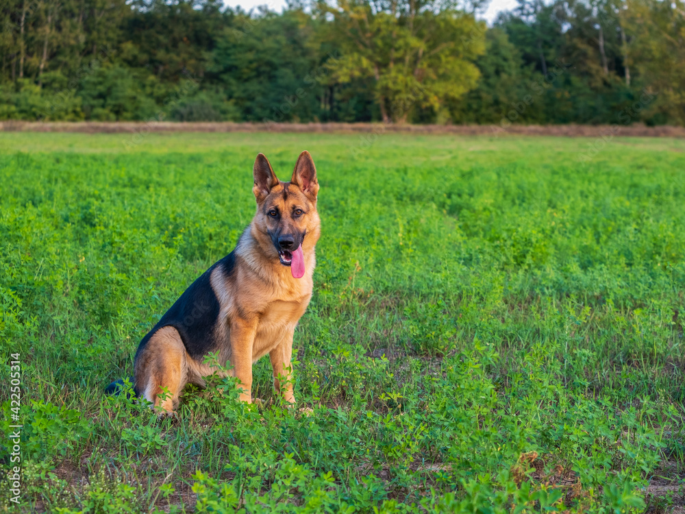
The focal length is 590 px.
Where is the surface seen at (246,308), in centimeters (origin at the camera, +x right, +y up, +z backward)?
(-65, -35, -398)

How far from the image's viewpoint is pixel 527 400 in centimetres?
340

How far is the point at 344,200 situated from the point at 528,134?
36049 mm

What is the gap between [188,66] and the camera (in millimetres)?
63125

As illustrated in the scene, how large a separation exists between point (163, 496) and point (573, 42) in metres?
70.8

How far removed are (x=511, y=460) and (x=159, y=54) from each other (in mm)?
65128

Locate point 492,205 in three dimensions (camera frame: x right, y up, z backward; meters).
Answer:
(3.16, 1.09, -12.43)

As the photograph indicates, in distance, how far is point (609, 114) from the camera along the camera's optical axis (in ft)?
189

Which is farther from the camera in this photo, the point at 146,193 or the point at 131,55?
the point at 131,55

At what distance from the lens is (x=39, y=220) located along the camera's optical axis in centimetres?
844

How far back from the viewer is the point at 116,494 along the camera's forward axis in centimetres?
291

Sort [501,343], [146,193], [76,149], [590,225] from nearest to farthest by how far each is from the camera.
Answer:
[501,343]
[590,225]
[146,193]
[76,149]

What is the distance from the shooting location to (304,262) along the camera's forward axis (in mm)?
4273

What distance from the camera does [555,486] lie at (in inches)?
122

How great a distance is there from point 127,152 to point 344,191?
47.9ft

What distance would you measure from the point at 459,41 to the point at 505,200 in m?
46.6

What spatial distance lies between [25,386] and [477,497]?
131 inches

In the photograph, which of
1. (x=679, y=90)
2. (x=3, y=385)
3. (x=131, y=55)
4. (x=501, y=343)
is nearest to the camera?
(x=3, y=385)

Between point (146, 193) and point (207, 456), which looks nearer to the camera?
point (207, 456)

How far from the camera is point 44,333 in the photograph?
5273 millimetres

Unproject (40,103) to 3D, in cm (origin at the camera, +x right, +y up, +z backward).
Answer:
(-2646, 1345, -5153)

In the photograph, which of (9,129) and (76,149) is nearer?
(76,149)

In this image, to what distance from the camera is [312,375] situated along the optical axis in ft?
14.9
